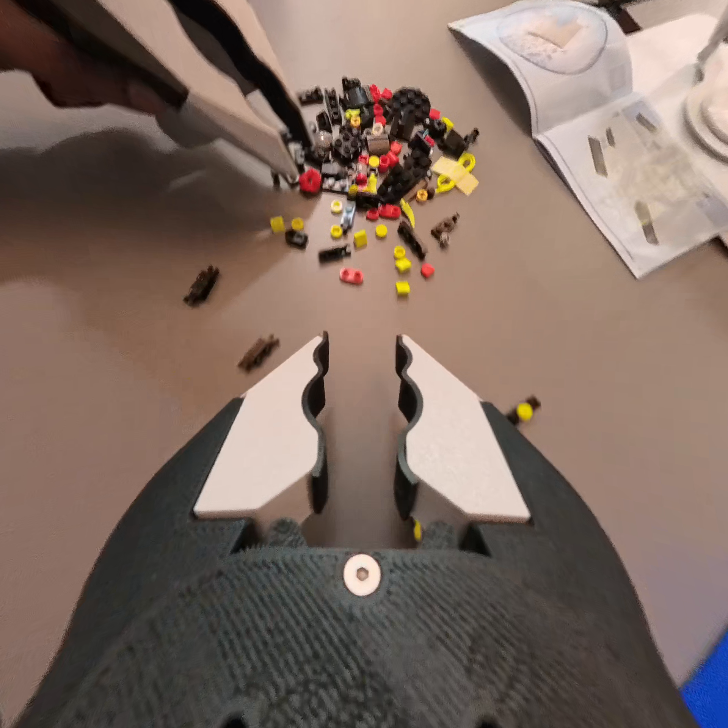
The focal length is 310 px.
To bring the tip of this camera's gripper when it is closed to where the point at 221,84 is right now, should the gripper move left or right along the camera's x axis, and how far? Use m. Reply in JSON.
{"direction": "left", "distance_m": 0.068}

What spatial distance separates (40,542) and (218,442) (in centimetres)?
16.6

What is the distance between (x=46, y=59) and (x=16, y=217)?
0.349 feet

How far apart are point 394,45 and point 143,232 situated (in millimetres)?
250

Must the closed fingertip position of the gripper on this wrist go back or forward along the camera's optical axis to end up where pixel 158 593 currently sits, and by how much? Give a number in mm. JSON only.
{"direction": "back", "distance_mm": 102}

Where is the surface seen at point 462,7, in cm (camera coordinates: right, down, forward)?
(8.7, -31.3, 26.8)

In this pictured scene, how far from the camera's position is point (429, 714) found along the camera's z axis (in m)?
0.037

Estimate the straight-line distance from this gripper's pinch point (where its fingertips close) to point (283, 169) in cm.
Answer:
11.6

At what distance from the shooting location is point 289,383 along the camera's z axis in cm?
9.9

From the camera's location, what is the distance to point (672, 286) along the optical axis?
8.74 inches

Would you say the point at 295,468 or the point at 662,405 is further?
the point at 662,405

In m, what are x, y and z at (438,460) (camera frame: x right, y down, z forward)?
(0.018, 0.023, 0.074)

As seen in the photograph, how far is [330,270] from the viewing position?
20.3 cm

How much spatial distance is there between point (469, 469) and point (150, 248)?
226 millimetres

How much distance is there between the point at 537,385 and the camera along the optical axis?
19.7 centimetres

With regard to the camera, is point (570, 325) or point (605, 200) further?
point (605, 200)

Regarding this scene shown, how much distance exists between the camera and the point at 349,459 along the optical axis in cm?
17.8

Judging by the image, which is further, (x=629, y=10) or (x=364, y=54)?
(x=629, y=10)

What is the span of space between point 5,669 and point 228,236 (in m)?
0.249

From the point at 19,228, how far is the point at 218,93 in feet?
0.522

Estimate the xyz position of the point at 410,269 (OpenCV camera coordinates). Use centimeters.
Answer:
(3.2, -6.5, 20.9)

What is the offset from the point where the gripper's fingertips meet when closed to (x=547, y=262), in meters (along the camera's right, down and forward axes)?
(0.131, -0.058, 0.065)

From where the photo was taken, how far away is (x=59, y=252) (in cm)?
19.0

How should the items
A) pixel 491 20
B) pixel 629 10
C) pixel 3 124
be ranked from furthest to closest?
pixel 629 10, pixel 491 20, pixel 3 124

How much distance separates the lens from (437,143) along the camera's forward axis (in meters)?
0.233

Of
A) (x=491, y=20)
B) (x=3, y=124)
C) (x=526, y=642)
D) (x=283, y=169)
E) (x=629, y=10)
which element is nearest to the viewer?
(x=526, y=642)

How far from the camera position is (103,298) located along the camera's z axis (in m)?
0.186
